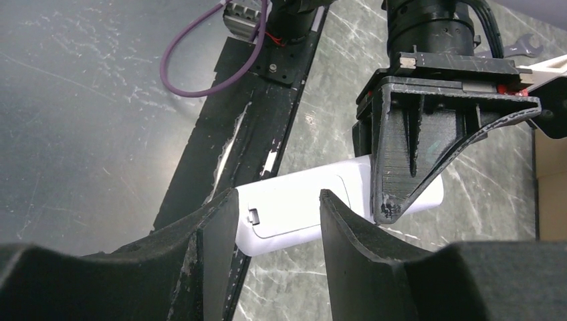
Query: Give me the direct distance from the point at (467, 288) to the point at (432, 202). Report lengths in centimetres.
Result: About 17.7cm, straight-line.
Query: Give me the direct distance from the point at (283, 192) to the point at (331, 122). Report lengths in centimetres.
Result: About 27.2cm, straight-line.
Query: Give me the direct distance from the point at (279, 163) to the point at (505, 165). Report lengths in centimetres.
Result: About 36.8cm, straight-line.
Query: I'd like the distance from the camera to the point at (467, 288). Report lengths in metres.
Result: Maybe 0.031m.
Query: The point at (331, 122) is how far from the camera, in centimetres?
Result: It's 43.2cm away.
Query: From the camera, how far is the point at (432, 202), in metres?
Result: I'd estimate 0.191m.
